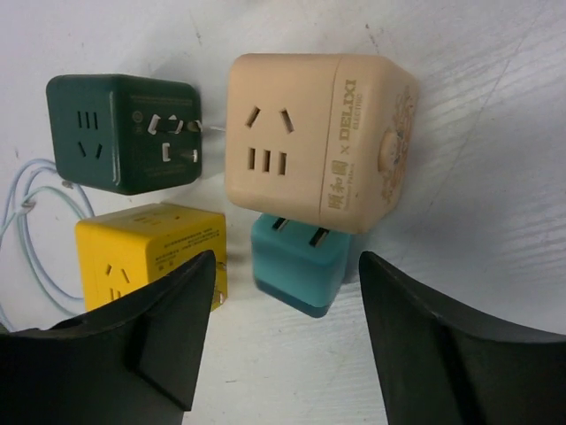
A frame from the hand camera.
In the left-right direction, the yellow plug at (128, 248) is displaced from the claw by 0.077 m to the left.
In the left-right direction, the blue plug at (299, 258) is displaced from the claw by 0.005 m to the right.
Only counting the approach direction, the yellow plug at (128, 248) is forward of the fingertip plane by 0.014 m.
